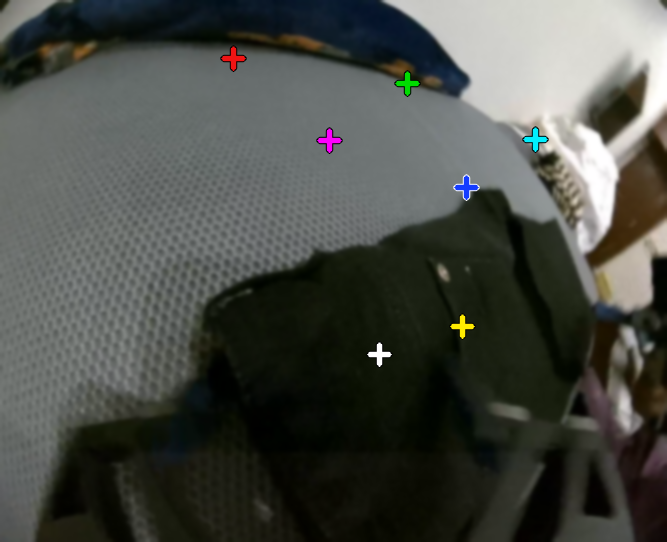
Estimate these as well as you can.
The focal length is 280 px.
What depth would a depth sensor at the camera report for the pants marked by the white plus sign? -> 10.6 centimeters.
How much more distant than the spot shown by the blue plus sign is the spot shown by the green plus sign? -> 11.2 centimeters.
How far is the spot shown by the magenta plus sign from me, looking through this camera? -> 22.1 centimeters.
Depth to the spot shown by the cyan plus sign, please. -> 77.0 centimeters.
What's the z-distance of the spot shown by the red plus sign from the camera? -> 23.3 centimeters.
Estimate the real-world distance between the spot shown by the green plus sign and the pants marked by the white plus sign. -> 48.9 centimeters.
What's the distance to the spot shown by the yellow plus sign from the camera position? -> 15.2 centimeters.
